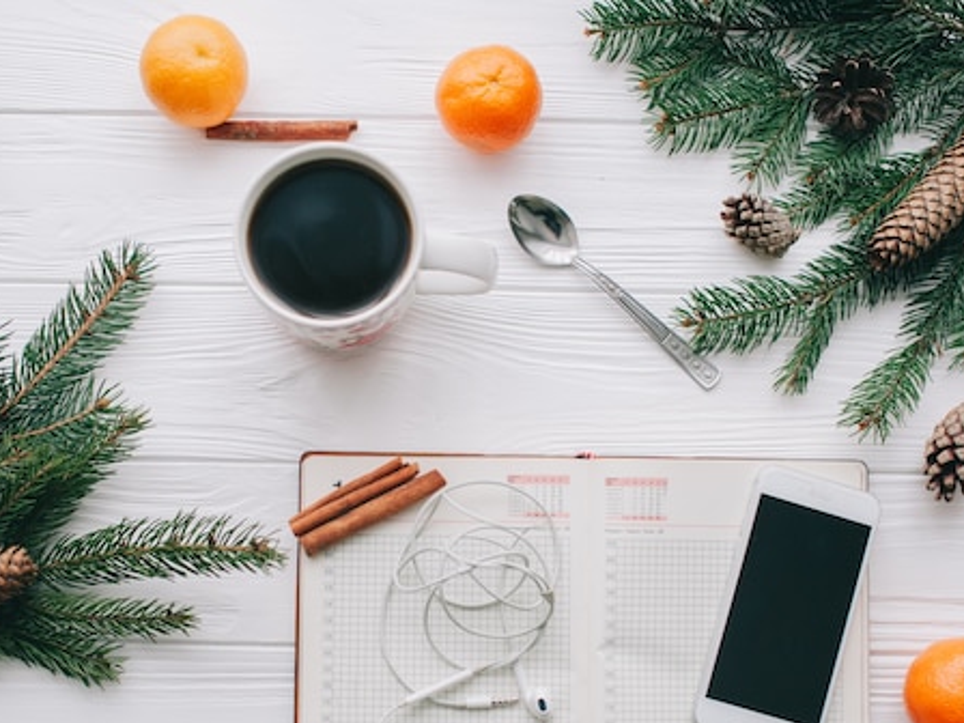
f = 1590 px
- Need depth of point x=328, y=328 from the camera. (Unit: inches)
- Approx. 28.8 inches.
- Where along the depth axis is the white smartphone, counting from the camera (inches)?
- Approx. 31.5 inches.
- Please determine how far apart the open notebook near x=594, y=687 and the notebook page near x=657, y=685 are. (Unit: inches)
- Approx. 1.3 inches.
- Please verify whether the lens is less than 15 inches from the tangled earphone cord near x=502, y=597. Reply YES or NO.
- NO.
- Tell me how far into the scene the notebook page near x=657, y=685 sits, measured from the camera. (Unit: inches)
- Approx. 31.8 inches.
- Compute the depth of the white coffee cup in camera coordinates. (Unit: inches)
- Approx. 29.1 inches.
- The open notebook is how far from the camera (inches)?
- Approx. 31.7 inches.
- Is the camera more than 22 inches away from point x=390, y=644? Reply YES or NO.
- YES.
